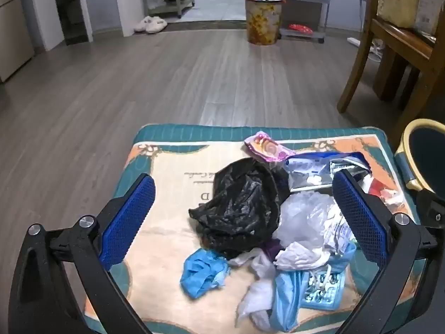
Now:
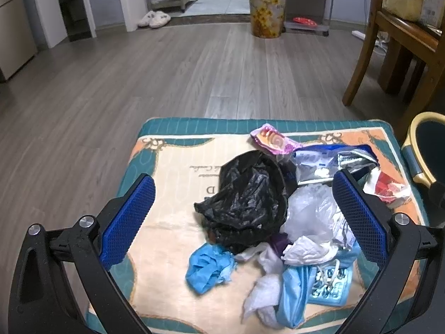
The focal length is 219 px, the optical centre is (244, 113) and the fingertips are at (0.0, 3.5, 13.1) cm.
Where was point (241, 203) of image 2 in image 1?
[234, 209]
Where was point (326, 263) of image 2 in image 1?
[319, 268]
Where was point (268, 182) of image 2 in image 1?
[261, 189]
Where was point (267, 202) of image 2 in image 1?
[260, 209]
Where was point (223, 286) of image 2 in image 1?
[216, 290]
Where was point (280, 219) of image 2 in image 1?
[272, 225]
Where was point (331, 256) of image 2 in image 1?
[323, 261]
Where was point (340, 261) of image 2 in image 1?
[332, 266]
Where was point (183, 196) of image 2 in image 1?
[177, 202]
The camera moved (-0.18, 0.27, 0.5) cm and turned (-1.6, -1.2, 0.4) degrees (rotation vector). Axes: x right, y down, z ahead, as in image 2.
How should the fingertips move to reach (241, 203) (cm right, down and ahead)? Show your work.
In image 1: (234, 209)
Lens distortion: small
Without the rotation = (234, 209) rotated by (1.6, 1.2, -0.4) degrees = (239, 202)
Shift in x = 239 − 241 = -2 px, too small to triangulate
Depth by eye ≈ 24.2 cm
Right of the camera ≈ -0.4 cm
Down from the camera ≈ 10.6 cm
From the fingertips = (right, down, depth) − fingertips = (-0.4, 10.6, 24.2) − (0.0, 3.5, 13.1) = (-0.4, 7.1, 11.1) cm
If I closed now, would that point be between the fingertips? no
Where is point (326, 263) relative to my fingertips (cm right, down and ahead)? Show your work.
In image 1: (319, 268)
Lens distortion: too large to triangulate
Depth by eye ≈ 18.3 cm
Right of the camera ≈ 8.8 cm
Down from the camera ≈ 16.1 cm
From the fingertips = (right, down, depth) − fingertips = (8.8, 16.1, 18.3) − (0.0, 3.5, 13.1) = (8.8, 12.6, 5.2) cm
If I closed now, would that point be between the fingertips? no
